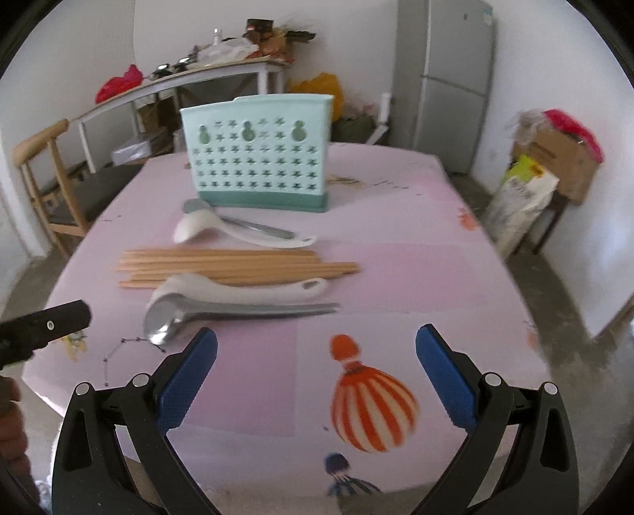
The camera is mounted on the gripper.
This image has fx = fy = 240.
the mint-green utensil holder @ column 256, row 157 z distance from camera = 26.8 cm
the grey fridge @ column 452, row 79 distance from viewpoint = 115.6 cm
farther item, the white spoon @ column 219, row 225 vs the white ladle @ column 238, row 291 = the white spoon
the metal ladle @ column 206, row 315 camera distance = 18.5 cm
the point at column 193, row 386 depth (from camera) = 7.9 cm
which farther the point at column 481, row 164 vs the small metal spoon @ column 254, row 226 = the point at column 481, row 164
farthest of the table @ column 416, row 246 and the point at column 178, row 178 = the point at column 178, row 178
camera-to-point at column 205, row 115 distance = 23.0 cm
